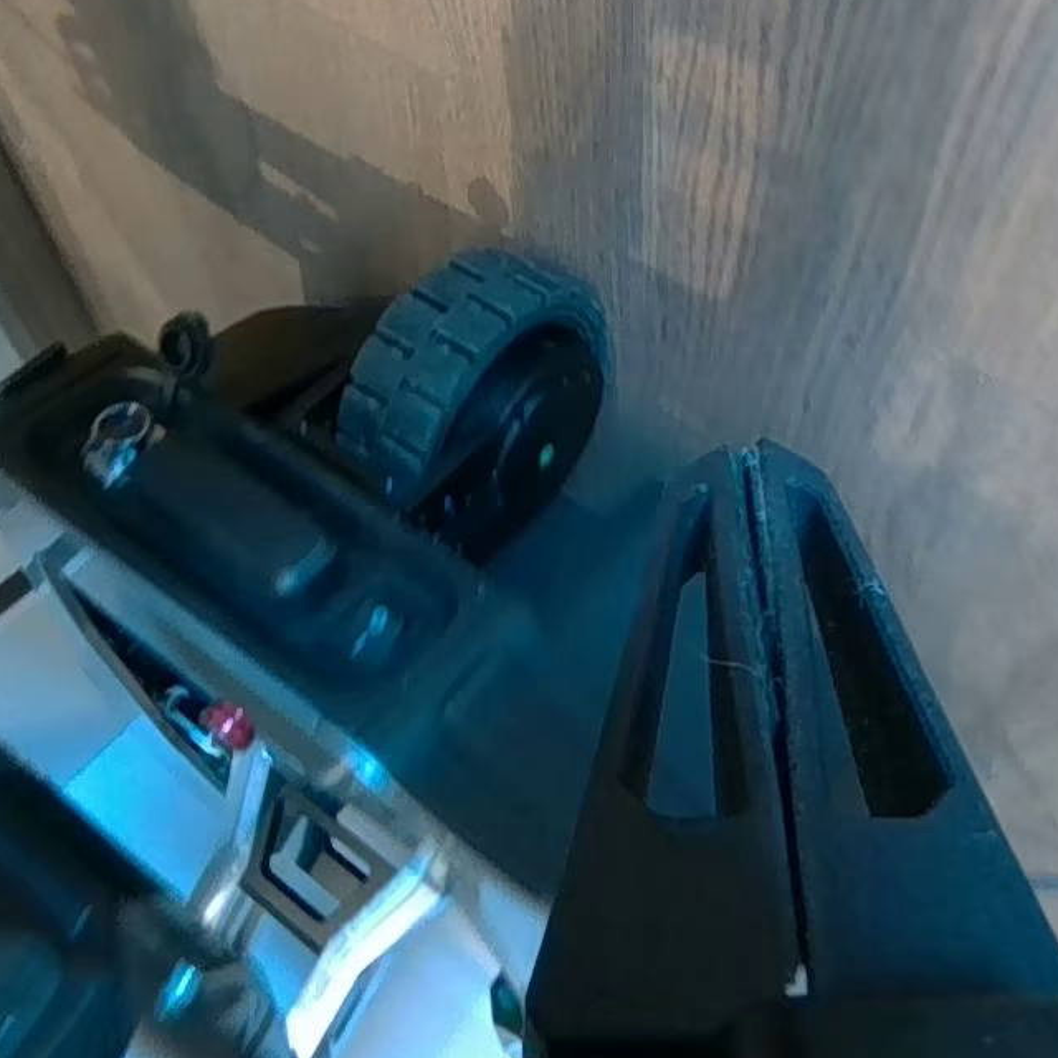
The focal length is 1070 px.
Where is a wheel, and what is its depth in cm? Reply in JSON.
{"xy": [483, 364], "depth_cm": 44.9}
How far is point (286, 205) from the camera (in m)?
0.638
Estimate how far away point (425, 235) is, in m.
0.569
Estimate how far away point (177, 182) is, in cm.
70.5
